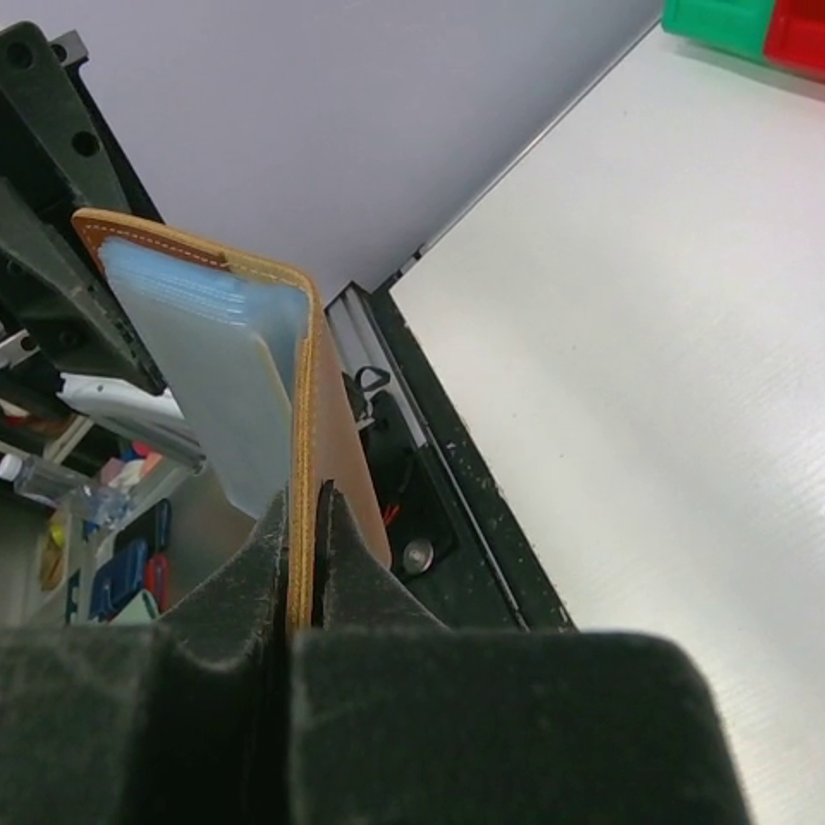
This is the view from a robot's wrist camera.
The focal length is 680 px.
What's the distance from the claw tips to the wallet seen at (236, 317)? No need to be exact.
Close to 44 mm.
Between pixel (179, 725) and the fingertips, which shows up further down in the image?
In the image, pixel (179, 725) appears further down.
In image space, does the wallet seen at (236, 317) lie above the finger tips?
Yes.
